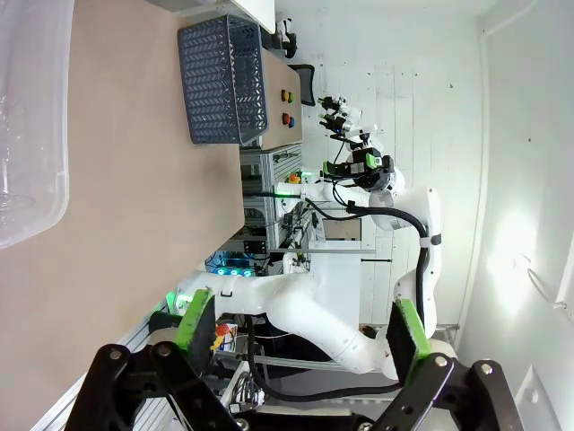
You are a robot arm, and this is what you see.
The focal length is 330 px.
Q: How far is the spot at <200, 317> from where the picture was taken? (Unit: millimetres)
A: Its depth is about 125 mm.
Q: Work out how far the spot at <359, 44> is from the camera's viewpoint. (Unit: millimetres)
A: It's 3249 mm away.
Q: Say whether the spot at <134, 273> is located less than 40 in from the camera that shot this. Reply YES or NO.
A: YES
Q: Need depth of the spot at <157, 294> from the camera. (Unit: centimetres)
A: I'd estimate 61.0 cm.
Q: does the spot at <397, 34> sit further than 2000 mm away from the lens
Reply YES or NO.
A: YES
